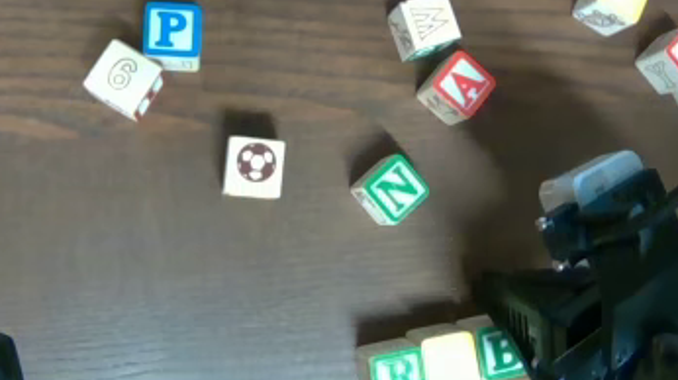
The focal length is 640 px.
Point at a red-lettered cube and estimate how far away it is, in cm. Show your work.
Pixel: (457, 89)
Endpoints: (436, 113), (479, 65)
Size in pixels = sqrt((479 - 436)^2 + (113 - 65)^2) = 64 px
Real size ≈ 3.7 cm
Depth = focal length * real size / size in pixels = 640 * 3.7 / 64 = 37.0 cm
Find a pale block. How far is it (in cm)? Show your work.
Pixel: (447, 345)
Endpoints: (425, 363), (474, 350)
Size in pixels = sqrt((474 - 425)^2 + (363 - 350)^2) = 51 px
Real size ≈ 2.9 cm
Depth = focal length * real size / size in pixels = 640 * 2.9 / 51 = 36.4 cm
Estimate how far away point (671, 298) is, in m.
0.263
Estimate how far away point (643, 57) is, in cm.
41.6
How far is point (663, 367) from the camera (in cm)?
8.6
